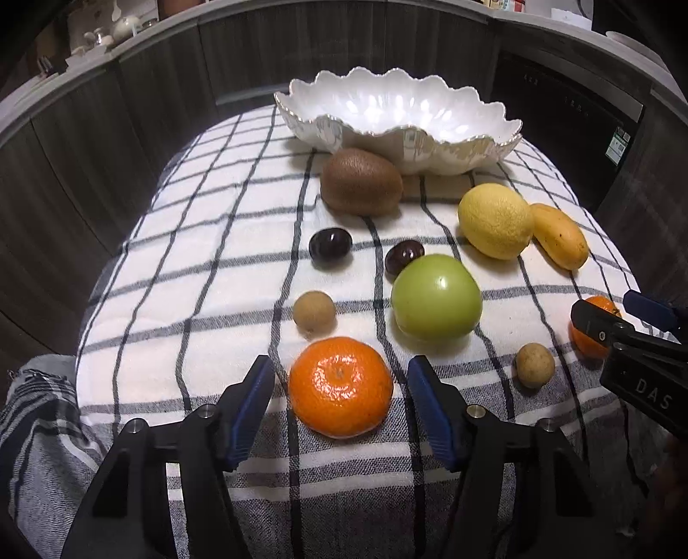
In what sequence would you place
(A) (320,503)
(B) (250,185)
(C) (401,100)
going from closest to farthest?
1. (A) (320,503)
2. (B) (250,185)
3. (C) (401,100)

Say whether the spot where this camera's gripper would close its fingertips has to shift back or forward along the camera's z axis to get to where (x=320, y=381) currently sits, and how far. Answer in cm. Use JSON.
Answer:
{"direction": "back", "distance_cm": 3.2}

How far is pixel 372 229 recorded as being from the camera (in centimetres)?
19.7

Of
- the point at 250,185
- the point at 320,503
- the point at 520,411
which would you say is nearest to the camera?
the point at 320,503

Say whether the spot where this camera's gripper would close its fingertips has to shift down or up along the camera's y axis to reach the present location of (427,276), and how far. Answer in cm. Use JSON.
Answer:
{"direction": "up", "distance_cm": 4.2}

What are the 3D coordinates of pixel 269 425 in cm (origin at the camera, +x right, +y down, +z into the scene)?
(-3.6, 6.7, 11.9)

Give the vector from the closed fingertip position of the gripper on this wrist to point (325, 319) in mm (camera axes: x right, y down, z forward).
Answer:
(-8, -20, 10)

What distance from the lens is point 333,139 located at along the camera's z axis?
0.190 m

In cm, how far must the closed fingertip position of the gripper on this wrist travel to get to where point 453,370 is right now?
6.4

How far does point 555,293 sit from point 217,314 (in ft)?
0.829

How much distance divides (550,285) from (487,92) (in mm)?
948

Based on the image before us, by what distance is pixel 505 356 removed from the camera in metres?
0.136

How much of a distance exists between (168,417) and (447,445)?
0.145 metres

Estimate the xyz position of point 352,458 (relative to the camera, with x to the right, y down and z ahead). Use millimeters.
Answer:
(6, 80, 109)

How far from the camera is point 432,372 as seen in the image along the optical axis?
99 mm

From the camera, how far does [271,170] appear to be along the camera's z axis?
0.814ft

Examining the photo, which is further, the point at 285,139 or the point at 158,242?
the point at 285,139

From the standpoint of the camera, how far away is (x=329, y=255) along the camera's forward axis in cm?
16.3

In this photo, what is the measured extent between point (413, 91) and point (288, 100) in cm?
20.8

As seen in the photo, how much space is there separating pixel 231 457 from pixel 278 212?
7.43 inches

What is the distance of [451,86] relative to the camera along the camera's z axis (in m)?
0.661

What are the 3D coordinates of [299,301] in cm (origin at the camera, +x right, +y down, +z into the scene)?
(-2.2, 0.5, 14.0)

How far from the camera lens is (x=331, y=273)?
0.173m

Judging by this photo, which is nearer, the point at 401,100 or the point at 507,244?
the point at 507,244

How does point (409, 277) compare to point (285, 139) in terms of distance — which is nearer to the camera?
point (409, 277)

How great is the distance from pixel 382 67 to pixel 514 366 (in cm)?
93.5

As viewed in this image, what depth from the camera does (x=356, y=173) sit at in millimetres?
171
